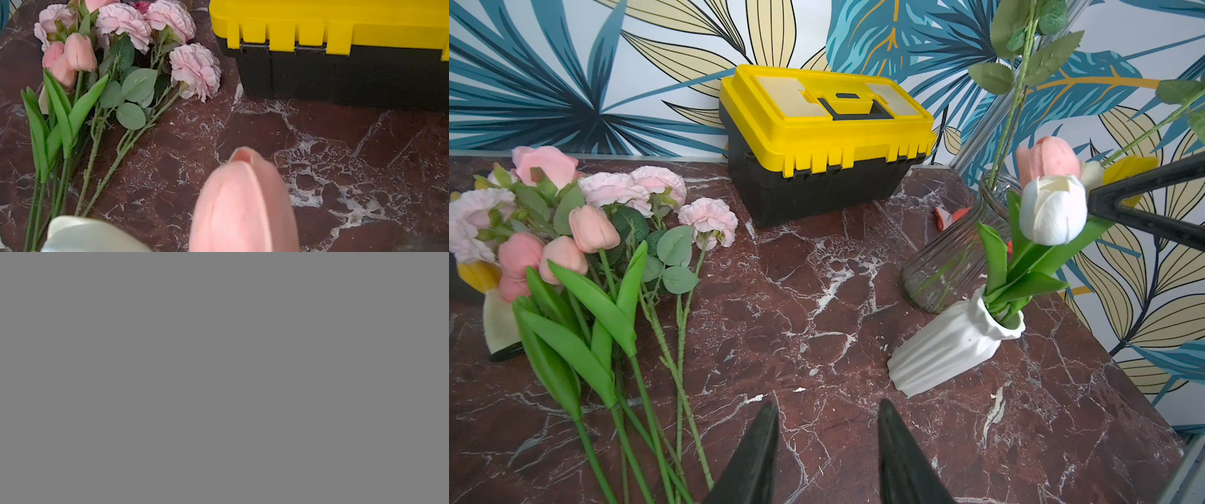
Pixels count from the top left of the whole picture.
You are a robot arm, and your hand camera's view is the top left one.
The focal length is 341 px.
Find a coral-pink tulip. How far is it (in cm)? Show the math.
Pixel: (245, 232)
Endpoints: (190, 229), (297, 229)
Size in the image = 297 - 190 = 107 px
Real size ≈ 3.2 cm
Depth = focal length · real size / size in the image = 341 · 3.2 / 107 = 10.2 cm
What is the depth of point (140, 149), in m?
0.47
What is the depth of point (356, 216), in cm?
39.4
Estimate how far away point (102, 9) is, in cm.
46.2
